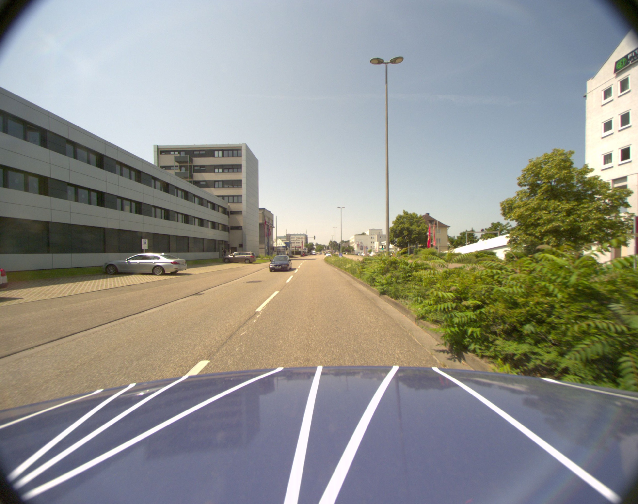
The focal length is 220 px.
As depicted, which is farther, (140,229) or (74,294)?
(140,229)

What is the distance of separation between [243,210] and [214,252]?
41.9ft

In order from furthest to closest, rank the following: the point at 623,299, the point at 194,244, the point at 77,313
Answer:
1. the point at 194,244
2. the point at 77,313
3. the point at 623,299

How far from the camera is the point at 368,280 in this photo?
8.79 metres

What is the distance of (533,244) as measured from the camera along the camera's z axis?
1757 cm

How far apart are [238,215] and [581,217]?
47.9m

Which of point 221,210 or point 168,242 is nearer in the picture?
point 168,242

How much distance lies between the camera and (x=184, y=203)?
30754mm

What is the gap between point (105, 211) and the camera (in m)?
19.5

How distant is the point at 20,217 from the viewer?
1411 cm

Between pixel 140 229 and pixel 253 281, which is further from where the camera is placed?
pixel 140 229

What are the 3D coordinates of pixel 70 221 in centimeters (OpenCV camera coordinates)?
(-1881, -250, 1686)

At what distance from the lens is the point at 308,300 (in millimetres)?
7813

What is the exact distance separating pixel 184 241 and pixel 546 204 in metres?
38.3

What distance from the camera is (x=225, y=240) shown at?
43916 millimetres

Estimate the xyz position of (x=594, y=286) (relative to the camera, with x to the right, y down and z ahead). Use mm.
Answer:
(2546, 296, 2081)

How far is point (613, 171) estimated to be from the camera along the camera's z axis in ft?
63.5

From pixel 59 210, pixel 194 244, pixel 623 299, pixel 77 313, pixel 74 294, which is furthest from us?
pixel 194 244

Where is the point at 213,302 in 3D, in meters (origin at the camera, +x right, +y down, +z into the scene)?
(-3.80, 1.72, 8.00)

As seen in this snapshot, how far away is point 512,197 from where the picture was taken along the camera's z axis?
761 inches

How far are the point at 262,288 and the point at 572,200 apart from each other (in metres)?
21.4

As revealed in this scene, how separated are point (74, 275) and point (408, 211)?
48813 mm

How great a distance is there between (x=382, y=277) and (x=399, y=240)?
42309mm
